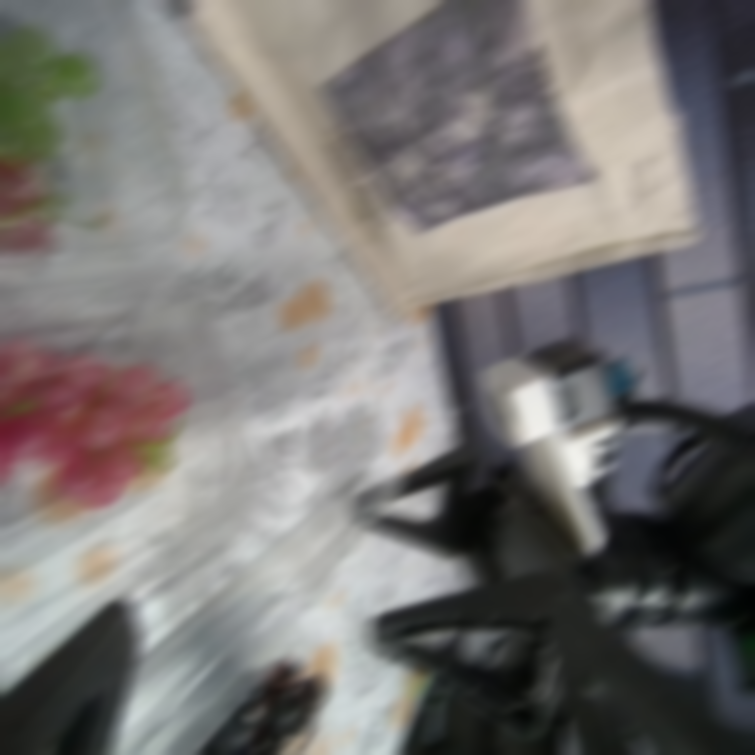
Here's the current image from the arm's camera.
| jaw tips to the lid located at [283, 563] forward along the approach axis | 168 mm |
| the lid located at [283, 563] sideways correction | 42 mm to the left |
